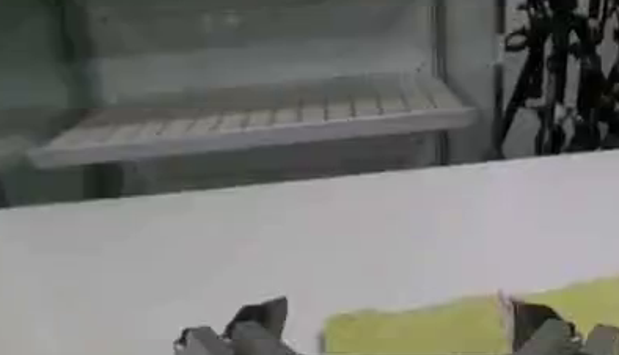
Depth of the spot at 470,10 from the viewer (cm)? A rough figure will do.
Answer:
Maybe 101 cm.
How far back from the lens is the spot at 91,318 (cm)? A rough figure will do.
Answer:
41 cm.
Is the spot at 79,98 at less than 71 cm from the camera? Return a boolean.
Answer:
false
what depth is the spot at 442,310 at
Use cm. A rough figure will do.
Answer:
I'd estimate 36 cm.
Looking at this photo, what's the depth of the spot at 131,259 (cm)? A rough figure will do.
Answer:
49 cm.
